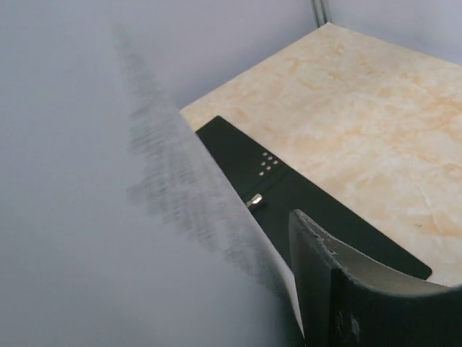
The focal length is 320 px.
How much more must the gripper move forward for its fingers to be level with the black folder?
Looks like 0.255 meters.

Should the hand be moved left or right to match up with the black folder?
Right, no doubt.

